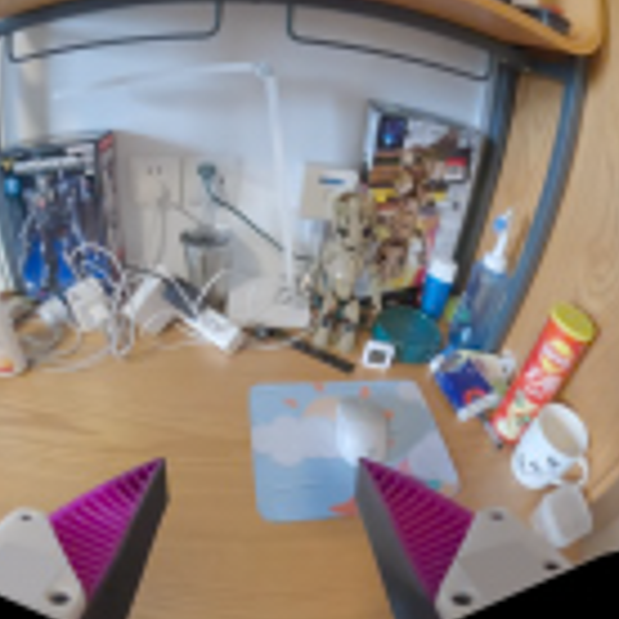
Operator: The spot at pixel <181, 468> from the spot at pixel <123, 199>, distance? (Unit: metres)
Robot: about 0.458 m
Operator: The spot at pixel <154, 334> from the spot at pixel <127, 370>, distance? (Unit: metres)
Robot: about 0.087 m
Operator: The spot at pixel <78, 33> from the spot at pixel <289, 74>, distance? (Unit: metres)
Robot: about 0.351 m
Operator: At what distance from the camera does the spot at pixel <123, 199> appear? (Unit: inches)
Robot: about 23.8 in
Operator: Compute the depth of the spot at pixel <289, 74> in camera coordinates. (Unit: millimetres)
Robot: about 534 mm
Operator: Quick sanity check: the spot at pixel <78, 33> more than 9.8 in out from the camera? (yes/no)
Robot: yes
